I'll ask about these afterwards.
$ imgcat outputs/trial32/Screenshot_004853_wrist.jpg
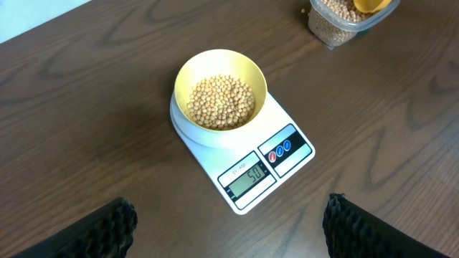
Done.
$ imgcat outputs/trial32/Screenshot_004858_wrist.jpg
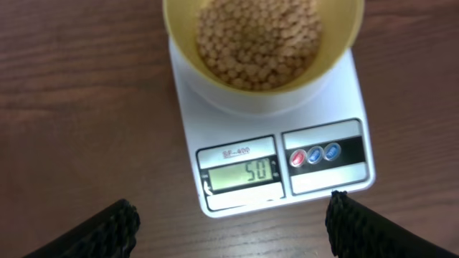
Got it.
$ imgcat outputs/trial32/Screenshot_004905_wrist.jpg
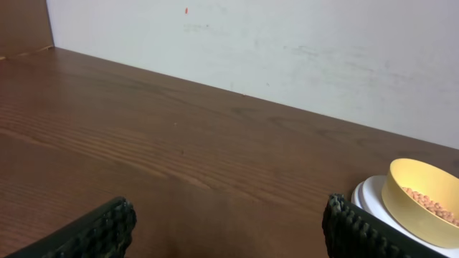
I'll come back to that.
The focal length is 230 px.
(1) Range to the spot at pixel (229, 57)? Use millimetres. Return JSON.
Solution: {"answer_mm": 569}
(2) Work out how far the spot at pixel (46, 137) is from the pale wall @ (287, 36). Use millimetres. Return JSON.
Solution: {"answer_mm": 491}
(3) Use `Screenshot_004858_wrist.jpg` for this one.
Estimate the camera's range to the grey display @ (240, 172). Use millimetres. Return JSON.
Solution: {"answer_mm": 198}
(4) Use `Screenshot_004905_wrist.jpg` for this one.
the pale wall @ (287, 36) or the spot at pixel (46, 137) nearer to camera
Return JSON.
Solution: {"answer": "spot at pixel (46, 137)"}
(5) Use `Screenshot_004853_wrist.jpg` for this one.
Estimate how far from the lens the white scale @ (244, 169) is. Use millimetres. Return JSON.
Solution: {"answer_mm": 331}
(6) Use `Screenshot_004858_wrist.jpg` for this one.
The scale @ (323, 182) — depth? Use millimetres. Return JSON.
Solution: {"answer_mm": 201}
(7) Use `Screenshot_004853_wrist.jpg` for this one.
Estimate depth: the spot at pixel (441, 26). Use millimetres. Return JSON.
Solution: {"answer_mm": 479}
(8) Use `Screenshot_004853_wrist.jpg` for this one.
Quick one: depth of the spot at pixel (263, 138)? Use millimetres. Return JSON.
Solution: {"answer_mm": 347}
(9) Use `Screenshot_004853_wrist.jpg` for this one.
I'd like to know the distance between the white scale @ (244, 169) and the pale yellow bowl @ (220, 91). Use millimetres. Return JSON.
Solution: {"answer_mm": 116}
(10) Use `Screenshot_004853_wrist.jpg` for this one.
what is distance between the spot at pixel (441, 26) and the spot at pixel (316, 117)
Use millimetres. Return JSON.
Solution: {"answer_mm": 363}
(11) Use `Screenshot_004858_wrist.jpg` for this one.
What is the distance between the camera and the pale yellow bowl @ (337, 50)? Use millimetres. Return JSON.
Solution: {"answer_mm": 144}
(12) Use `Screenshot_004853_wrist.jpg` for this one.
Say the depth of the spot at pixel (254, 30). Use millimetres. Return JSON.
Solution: {"answer_mm": 443}
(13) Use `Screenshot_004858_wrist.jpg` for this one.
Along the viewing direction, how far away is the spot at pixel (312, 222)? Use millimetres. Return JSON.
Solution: {"answer_mm": 211}
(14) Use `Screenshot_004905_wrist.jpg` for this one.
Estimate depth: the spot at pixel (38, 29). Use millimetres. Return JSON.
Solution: {"answer_mm": 560}
